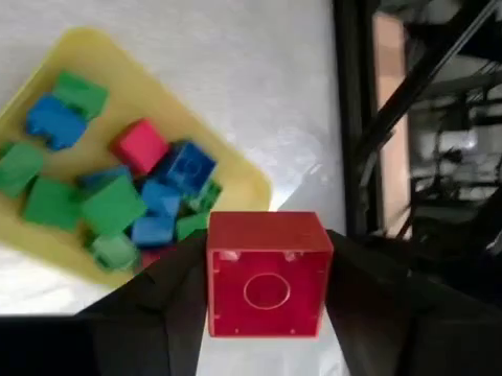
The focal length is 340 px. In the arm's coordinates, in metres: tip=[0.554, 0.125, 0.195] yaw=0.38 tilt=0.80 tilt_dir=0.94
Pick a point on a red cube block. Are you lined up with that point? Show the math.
Red cube block: at (267, 274)
Where the gripper would land if it went straight down: (91, 221)
Offset right in the image ≈ -0.011 m, after correcting for the viewing angle (in raw pixels, the point is right of the landing spot)
Offset up in the image ≈ -0.004 m
Image right, in the arm's axes = (cos(yaw), sin(yaw)) = (cos(0.38), sin(0.38)) = (0.929, 0.371)
Image up, in the arm's axes = (-sin(yaw), cos(yaw)) = (-0.371, 0.929)
Move = offset right * image right + offset up * image up = -0.011 * (0.929, 0.371) + (-0.004) * (-0.371, 0.929) = (-0.009, -0.008) m
Target = tip + move = (0.554, 0.125) + (-0.009, -0.008) = (0.545, 0.117) m
Distance to move = sqrt((-0.009)^2 + (-0.008)^2) = 0.012 m
Lined up (within 0.02 m)? 0.012 < 0.02, so yes
